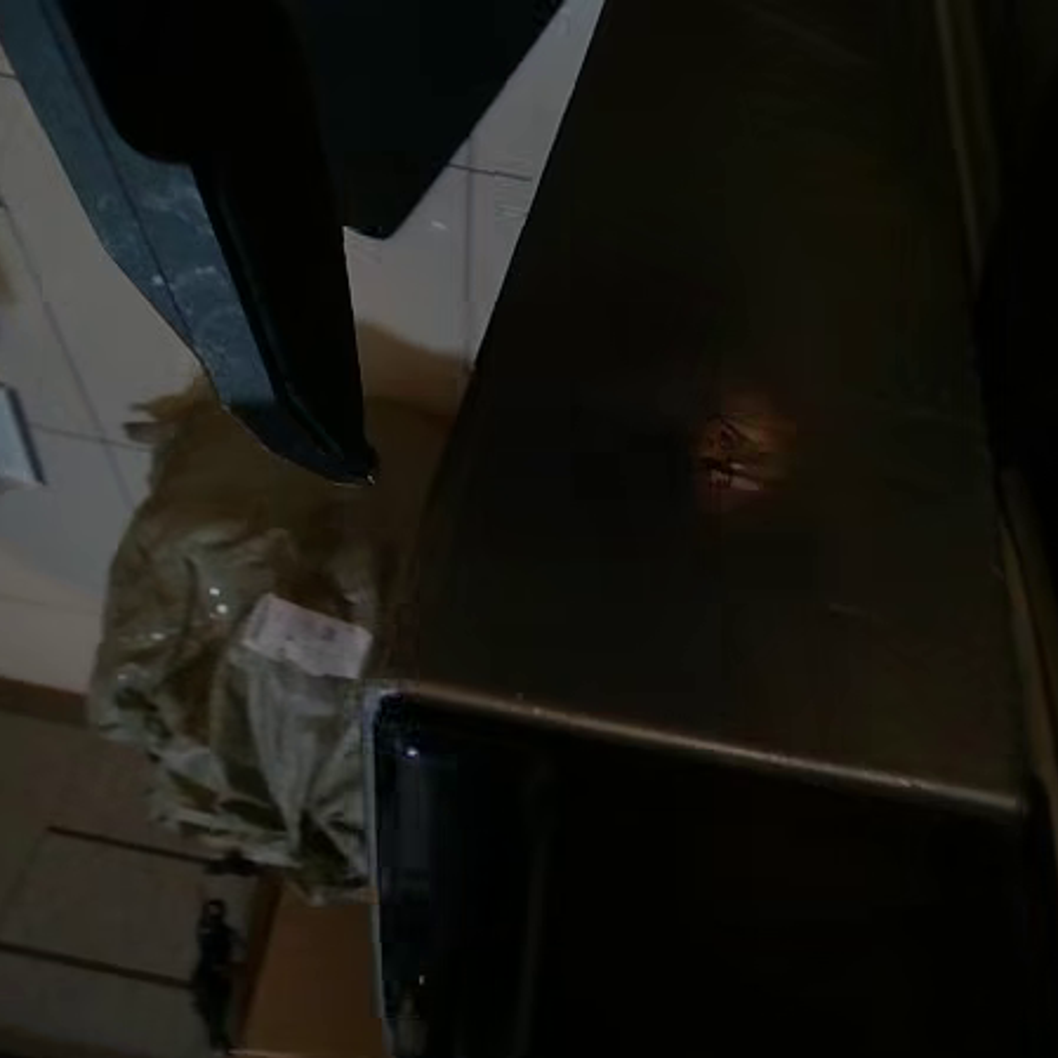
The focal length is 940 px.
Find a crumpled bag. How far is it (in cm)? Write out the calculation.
Pixel: (241, 682)
Endpoints: (102, 632), (371, 644)
Span in pixels = sqrt((371 - 102)^2 + (644 - 632)^2) = 269 px
Actual span: about 27.0 cm
Distance from the camera = focal length * actual span / span in pixels = 940 * 27.0 / 269 = 94.3 cm
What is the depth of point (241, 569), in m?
0.92
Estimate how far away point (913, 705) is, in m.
0.06
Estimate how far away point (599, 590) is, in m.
0.07
